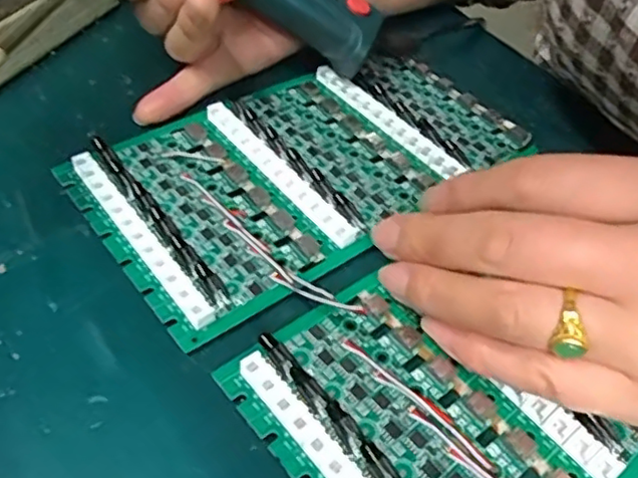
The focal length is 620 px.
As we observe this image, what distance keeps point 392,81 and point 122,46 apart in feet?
0.469

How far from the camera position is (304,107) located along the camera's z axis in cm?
29.7

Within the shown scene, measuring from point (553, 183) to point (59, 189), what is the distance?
18.6 centimetres

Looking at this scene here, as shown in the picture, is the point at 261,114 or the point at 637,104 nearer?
the point at 637,104

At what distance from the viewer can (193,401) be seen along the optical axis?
0.641 ft

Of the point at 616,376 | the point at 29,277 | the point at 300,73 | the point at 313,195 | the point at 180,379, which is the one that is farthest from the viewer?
the point at 300,73

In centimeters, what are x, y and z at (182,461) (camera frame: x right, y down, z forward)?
(-4.0, 6.6, 18.4)

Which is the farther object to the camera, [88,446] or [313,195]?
[313,195]

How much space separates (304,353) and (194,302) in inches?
1.63

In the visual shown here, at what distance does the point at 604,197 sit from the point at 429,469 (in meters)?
0.093

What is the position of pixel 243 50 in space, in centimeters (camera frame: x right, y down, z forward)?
(-3.7, -9.1, 30.1)

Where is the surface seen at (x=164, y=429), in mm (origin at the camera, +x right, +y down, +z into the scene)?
(-47, 58, 189)

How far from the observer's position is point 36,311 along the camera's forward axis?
0.702 ft

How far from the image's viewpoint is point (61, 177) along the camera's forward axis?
0.253 metres

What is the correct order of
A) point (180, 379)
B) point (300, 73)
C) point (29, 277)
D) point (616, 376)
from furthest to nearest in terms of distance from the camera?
point (300, 73) > point (29, 277) > point (180, 379) > point (616, 376)

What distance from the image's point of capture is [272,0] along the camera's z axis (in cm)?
27.9

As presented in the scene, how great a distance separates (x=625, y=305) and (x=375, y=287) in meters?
0.089

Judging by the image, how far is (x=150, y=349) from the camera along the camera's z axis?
0.679 ft

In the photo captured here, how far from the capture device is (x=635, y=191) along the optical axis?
17.4cm

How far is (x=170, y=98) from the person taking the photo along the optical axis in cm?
28.4

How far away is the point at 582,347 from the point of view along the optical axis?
0.549 ft

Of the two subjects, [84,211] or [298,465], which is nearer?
[298,465]

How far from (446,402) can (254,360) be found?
63 millimetres
